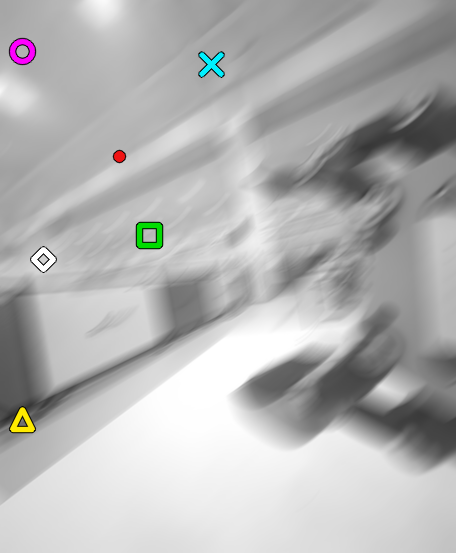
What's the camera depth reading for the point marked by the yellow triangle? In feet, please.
3.6
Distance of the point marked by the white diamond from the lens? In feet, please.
9.6
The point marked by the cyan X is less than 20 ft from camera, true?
Yes.
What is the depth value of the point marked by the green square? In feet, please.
18.1
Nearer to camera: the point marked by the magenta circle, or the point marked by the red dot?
point marked by the magenta circle
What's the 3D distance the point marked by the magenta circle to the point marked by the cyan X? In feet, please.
7.3
